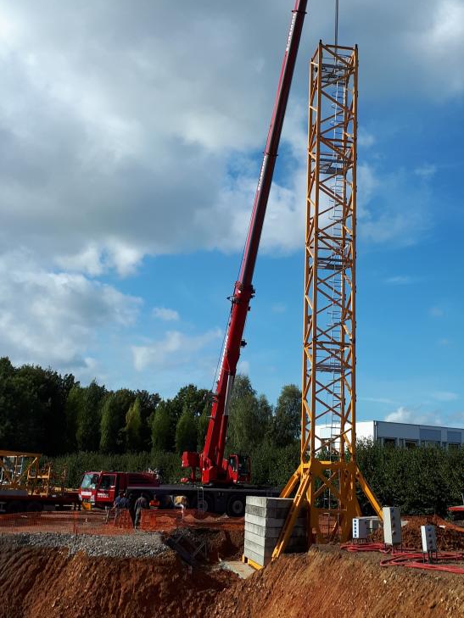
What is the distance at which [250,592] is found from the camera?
17799mm

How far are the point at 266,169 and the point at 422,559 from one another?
60.5ft

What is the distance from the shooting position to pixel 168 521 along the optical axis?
28.4 metres

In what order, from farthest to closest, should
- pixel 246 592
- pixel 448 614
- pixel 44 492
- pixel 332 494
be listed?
1. pixel 44 492
2. pixel 332 494
3. pixel 246 592
4. pixel 448 614

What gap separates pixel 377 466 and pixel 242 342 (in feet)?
62.0

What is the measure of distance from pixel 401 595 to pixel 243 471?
22.8 metres

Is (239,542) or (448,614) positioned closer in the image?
(448,614)

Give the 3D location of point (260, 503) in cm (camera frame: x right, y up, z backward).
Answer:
(81, -526, -1978)

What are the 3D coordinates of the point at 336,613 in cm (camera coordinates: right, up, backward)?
(193, -554, -1342)

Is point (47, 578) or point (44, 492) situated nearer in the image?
point (47, 578)

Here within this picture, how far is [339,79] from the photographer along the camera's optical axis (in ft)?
76.1

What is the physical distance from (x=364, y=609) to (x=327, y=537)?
8.46 m

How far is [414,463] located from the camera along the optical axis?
43.0 metres

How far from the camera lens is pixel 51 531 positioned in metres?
24.9

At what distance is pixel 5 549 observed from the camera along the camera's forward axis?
2077cm

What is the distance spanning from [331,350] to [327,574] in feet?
27.4

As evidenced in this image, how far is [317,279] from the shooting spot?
2246 cm

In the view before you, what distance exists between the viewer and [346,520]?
21841 mm

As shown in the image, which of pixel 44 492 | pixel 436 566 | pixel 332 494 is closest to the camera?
pixel 436 566

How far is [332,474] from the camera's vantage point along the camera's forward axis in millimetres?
21694

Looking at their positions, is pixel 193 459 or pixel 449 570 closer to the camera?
pixel 449 570

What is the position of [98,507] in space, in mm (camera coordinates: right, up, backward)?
(-6410, -9560, -35893)

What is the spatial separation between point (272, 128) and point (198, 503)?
16469 millimetres
